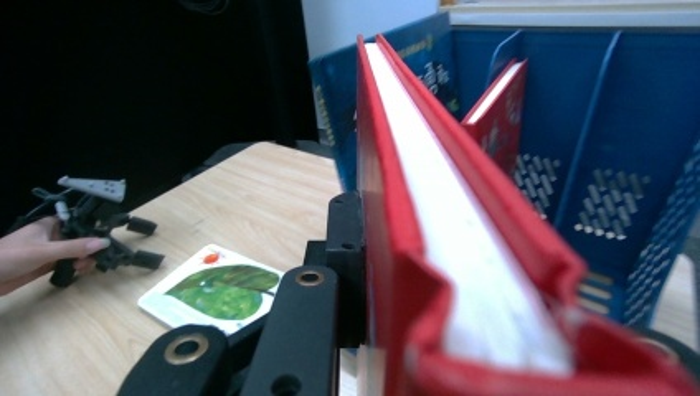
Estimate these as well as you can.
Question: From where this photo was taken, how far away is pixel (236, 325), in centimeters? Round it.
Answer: About 41 cm.

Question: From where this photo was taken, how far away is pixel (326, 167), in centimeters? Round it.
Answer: About 73 cm.

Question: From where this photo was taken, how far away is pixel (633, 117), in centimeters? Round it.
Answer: About 34 cm.

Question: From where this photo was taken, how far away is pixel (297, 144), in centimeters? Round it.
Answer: About 203 cm.

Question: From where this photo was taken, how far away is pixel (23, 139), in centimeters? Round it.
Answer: About 118 cm.

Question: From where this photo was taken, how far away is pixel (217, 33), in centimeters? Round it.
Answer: About 167 cm.

